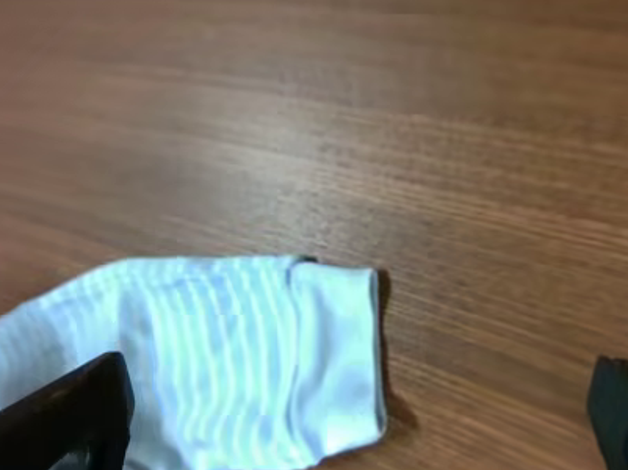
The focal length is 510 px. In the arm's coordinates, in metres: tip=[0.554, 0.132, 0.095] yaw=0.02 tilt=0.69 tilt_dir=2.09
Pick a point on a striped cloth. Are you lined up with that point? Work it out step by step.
Striped cloth: at (243, 334)
Going straight down, the gripper lands at: (470, 331)
Gap right in the picture ≈ -0.098 m
Gap up in the picture ≈ -0.006 m
Picture right, in the arm's axes = (cos(yaw), sin(yaw)) = (cos(0.02), sin(0.02)) = (1.000, 0.020)
Picture up, in the arm's axes = (-sin(yaw), cos(yaw)) = (-0.020, 1.000)
Move = gap right × picture right + gap up × picture up = -0.098 × (1.000, 0.020) + (-0.006) × (-0.020, 1.000) = (-0.098, -0.008) m
New position = tip + move = (0.554, 0.132) + (-0.098, -0.008) = (0.456, 0.124) m
Distance to move = √((-0.098)² + (-0.008)²) = 0.098 m
Lined up (within 0.02 m)? 0.098 ≥ 0.02, so no
